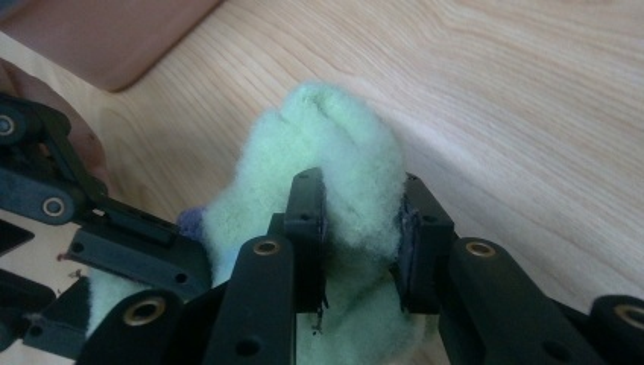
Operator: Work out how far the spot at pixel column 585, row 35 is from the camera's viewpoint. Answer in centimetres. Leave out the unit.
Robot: 13.9
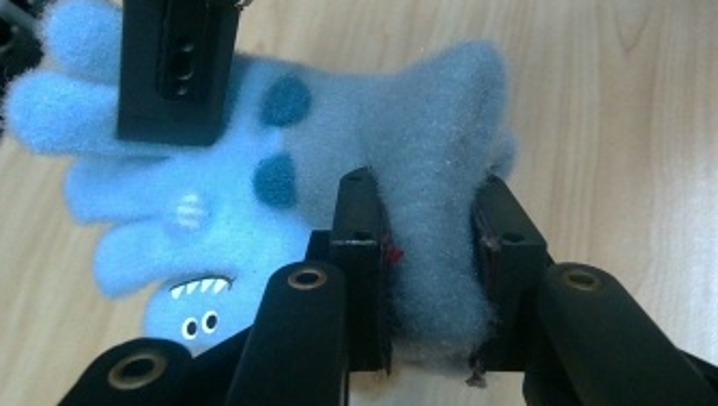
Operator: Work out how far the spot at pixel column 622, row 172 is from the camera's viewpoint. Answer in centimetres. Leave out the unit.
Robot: 19.3
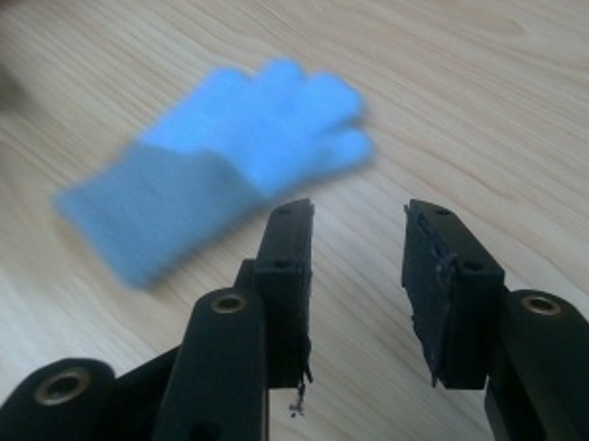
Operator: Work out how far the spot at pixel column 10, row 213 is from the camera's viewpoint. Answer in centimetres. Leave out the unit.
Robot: 19.2
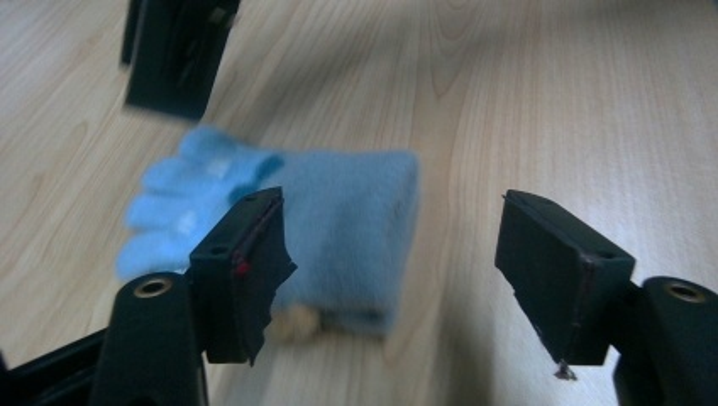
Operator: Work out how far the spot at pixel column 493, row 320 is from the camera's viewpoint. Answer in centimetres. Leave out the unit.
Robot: 12.6
